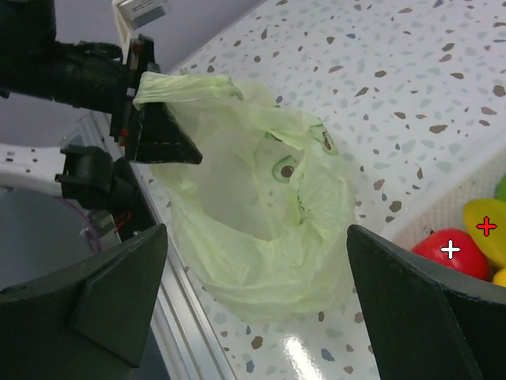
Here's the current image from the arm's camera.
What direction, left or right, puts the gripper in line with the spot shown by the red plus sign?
From what I can see, right.
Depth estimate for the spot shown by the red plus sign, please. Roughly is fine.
Approximately 0.33 m.
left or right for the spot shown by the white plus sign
Right for the spot shown by the white plus sign.
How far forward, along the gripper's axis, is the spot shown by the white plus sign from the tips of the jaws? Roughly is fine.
Around 0.08 m to go.
